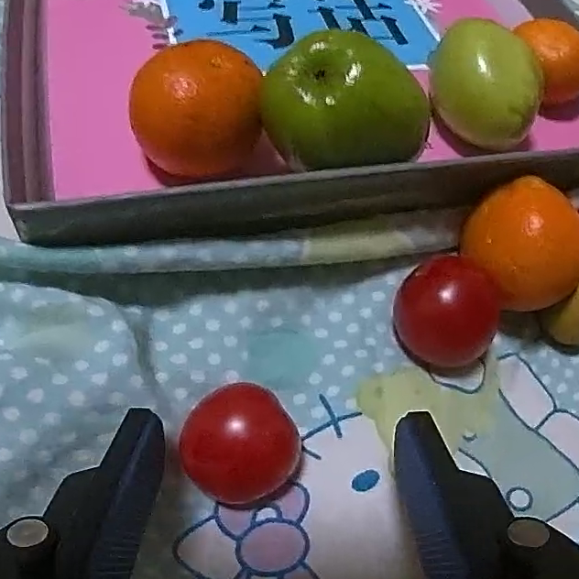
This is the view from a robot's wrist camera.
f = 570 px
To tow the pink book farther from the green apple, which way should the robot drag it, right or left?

Left

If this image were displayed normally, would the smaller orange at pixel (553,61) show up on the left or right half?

Right

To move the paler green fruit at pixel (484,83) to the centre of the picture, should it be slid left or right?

Left

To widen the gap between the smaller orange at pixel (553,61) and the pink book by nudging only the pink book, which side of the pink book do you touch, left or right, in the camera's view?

Right

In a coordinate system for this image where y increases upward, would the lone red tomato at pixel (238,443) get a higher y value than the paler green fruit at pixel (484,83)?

No

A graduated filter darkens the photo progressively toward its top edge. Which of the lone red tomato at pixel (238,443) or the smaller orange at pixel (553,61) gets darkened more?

The smaller orange

